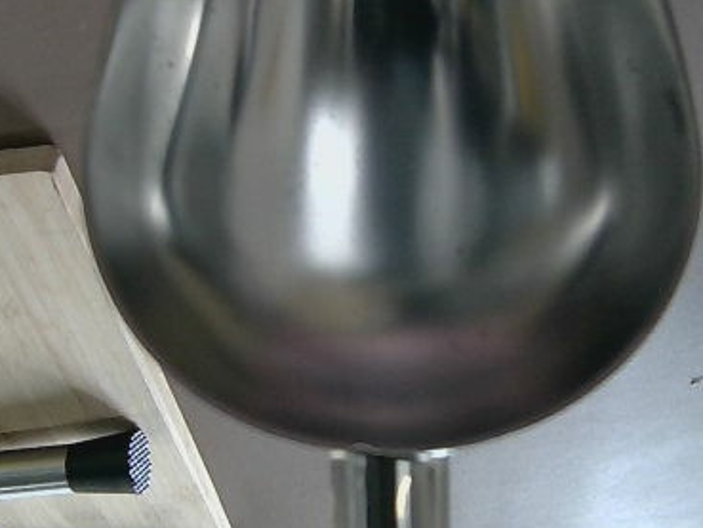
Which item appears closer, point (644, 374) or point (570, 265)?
point (570, 265)

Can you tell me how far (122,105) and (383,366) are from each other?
5.7cm

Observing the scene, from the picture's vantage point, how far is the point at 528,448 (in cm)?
50.9

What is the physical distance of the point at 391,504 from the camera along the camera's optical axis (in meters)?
0.11

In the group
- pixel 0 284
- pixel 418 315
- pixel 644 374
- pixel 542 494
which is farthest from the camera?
pixel 542 494

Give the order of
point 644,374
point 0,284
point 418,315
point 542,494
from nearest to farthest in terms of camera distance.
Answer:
1. point 418,315
2. point 0,284
3. point 644,374
4. point 542,494

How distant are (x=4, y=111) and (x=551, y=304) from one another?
0.820 feet

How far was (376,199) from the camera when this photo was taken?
0.410 feet

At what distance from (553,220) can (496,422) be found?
0.03 meters

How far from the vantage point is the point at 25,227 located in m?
0.34

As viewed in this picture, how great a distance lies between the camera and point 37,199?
326 millimetres

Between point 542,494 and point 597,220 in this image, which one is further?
point 542,494

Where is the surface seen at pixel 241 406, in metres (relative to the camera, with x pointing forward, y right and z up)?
(0.127, -0.016, -0.021)

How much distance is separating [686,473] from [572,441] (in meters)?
0.09

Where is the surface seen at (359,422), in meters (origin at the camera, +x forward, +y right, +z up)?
(0.123, 0.001, -0.022)

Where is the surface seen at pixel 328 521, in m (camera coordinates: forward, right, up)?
(0.562, -0.015, -0.165)

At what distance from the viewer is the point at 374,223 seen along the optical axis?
12.5cm

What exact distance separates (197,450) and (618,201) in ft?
1.28

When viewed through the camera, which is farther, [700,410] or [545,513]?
[545,513]

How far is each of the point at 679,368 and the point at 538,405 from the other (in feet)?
1.18

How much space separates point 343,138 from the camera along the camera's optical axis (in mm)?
126

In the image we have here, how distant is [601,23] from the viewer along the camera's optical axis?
5.48 inches

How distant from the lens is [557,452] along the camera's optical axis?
515mm
